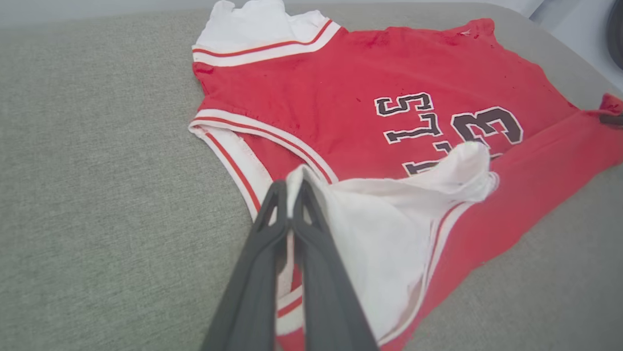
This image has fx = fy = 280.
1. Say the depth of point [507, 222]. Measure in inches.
About 9 inches from the camera.
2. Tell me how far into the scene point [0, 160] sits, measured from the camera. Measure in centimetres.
It's about 16 centimetres away.
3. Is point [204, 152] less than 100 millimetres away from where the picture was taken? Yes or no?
No
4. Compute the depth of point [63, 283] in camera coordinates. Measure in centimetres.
Estimated at 14 centimetres.
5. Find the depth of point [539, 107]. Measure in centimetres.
32 centimetres, roughly.
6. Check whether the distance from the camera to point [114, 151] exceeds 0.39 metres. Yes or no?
No
